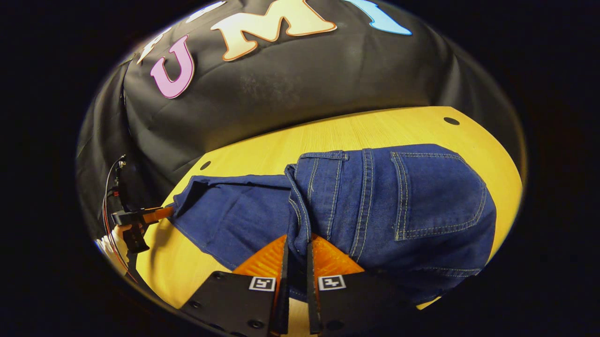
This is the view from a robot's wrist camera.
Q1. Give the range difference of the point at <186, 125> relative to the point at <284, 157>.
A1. 8.8 centimeters

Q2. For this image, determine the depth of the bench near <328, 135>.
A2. 36.4 centimeters

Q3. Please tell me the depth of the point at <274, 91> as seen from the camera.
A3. 36.7 centimeters

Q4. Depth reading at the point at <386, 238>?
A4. 10.8 centimeters

